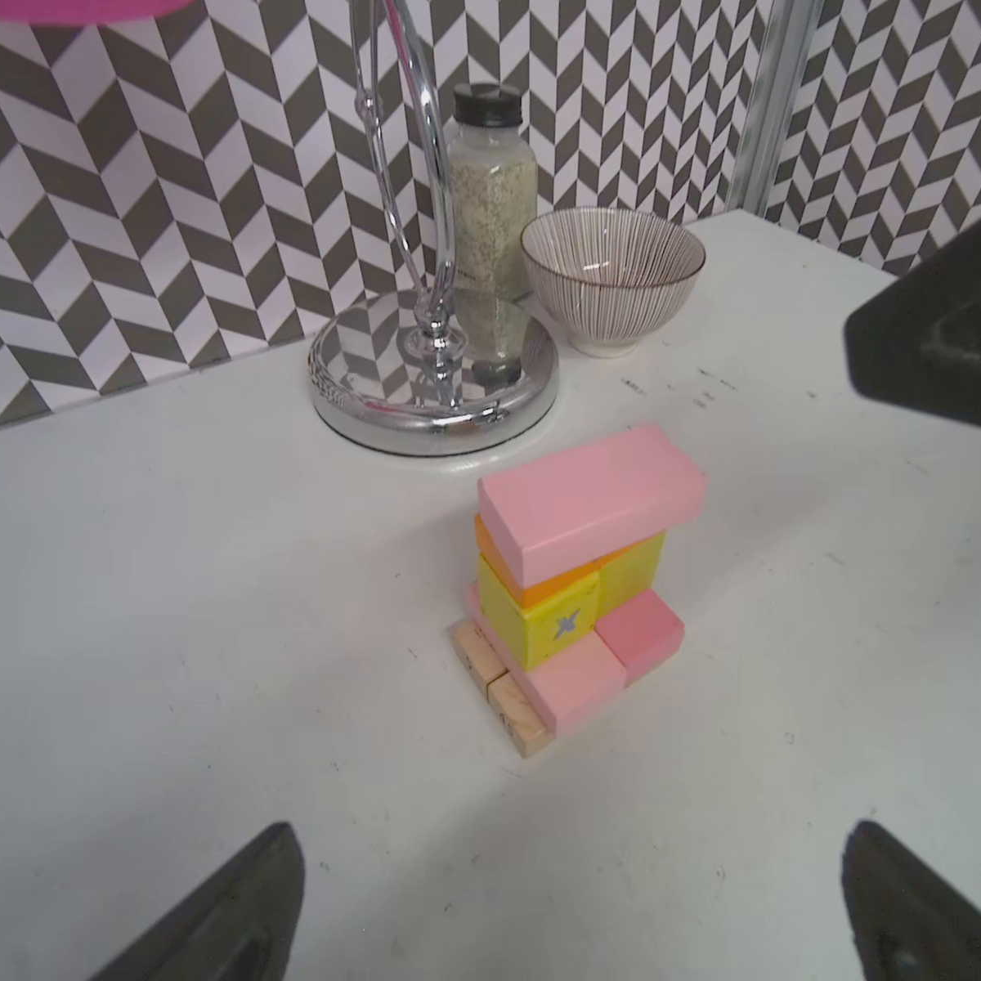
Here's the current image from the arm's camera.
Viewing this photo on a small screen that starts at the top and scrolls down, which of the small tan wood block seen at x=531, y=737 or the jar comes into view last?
The small tan wood block.
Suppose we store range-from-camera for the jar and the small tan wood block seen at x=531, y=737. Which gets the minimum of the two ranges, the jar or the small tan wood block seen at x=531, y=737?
The small tan wood block.
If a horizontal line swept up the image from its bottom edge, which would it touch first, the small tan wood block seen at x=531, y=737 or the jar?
The small tan wood block.
